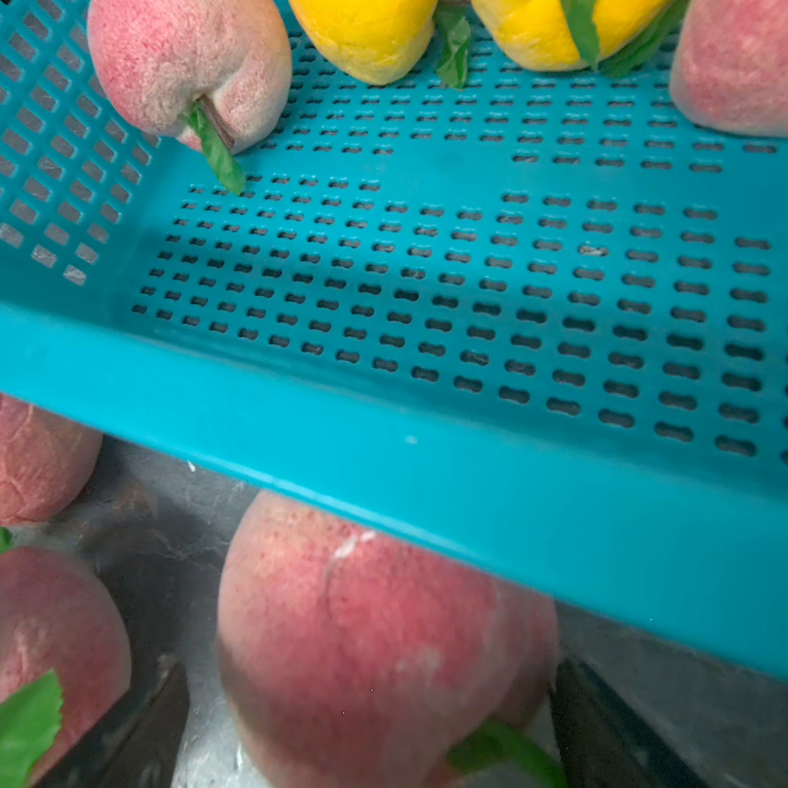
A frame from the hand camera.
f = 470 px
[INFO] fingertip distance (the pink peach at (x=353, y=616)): 2.1cm
